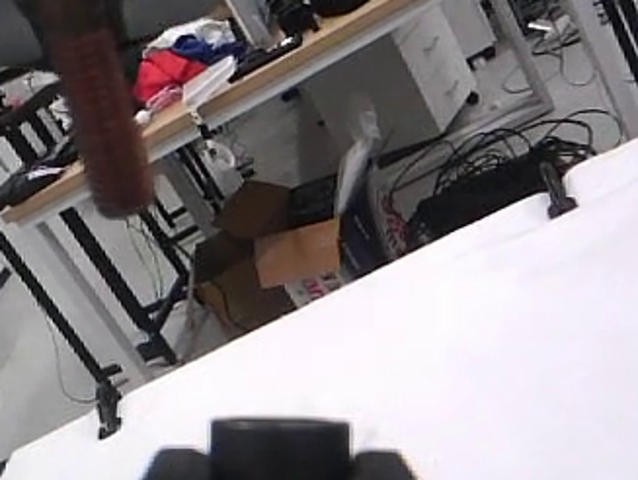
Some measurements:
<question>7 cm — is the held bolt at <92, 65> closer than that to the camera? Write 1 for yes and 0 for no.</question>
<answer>0</answer>
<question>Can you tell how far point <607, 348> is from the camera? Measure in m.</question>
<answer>It's roughly 0.551 m from the lens.</answer>
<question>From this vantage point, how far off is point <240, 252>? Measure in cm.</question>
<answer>About 245.5 cm.</answer>
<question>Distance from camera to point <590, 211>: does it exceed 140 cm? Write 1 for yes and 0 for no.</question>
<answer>0</answer>
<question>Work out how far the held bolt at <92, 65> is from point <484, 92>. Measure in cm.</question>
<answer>Around 352.0 cm, point to point.</answer>
